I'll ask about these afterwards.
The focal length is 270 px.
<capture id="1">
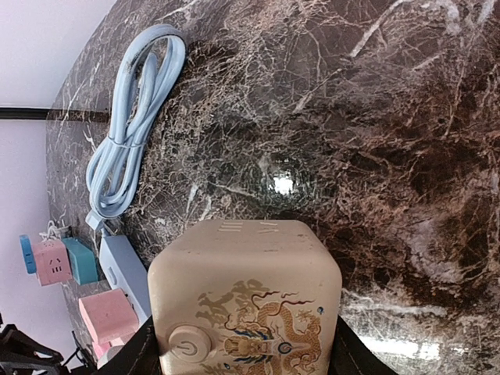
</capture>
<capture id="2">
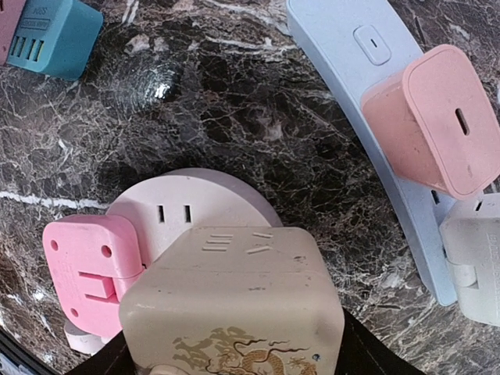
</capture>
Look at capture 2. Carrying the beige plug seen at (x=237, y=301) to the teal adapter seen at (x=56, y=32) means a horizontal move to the left in the frame.
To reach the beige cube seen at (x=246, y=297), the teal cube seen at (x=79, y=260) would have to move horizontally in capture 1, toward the right.
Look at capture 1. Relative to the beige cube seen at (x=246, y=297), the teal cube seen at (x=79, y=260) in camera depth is farther.
